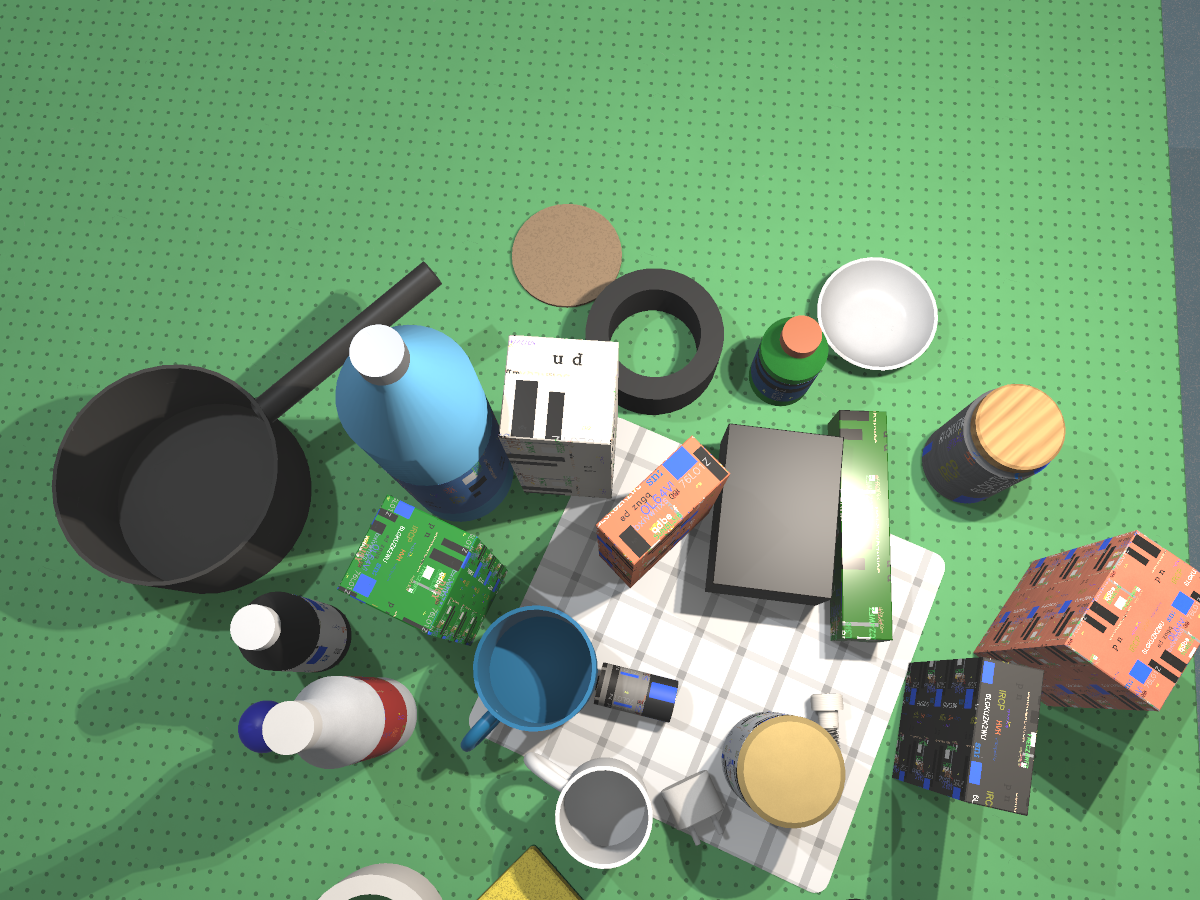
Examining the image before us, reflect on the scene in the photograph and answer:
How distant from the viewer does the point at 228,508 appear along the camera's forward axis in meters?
0.84

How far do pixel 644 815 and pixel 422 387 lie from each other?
0.39 metres

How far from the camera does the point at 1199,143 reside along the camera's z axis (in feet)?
6.27

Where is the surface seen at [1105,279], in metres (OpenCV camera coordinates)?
(0.443, -0.149, 0.877)

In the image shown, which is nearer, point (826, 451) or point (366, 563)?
point (366, 563)

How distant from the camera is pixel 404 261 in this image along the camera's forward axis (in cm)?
89.0

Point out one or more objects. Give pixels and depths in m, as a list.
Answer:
- box (660, 511): 0.669 m

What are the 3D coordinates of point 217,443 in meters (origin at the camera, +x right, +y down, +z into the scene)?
(-0.325, -0.006, 0.850)

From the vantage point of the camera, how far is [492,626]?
738 mm

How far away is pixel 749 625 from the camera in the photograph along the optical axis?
812mm

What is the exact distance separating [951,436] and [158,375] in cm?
61.4

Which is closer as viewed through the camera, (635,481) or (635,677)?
(635,677)

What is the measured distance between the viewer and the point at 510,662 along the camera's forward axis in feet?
2.64

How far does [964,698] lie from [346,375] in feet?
1.47

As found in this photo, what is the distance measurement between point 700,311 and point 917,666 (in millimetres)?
330

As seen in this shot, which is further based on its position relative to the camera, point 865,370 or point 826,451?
point 865,370

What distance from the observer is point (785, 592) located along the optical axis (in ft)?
2.47

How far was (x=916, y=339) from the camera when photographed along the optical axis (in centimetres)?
85.2
